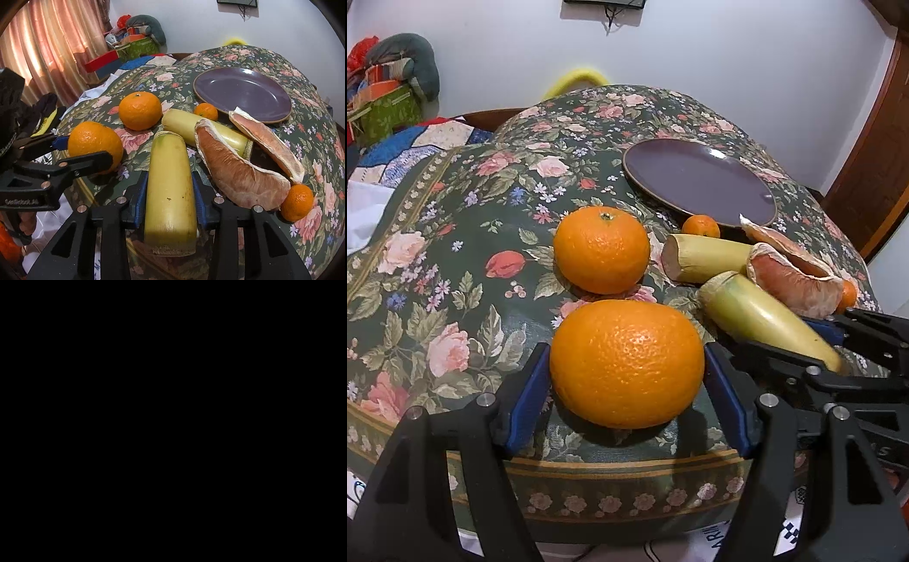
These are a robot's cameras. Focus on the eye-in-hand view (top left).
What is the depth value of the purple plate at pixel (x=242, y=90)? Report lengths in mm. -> 214 mm
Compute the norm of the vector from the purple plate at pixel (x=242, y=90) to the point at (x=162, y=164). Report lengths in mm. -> 217 mm
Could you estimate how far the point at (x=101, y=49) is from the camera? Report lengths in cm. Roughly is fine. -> 124 cm
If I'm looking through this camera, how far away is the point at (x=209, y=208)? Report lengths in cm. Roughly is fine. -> 7 cm
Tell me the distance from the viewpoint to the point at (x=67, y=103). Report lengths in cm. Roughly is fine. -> 117 cm
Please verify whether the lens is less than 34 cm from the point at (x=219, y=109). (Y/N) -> Y
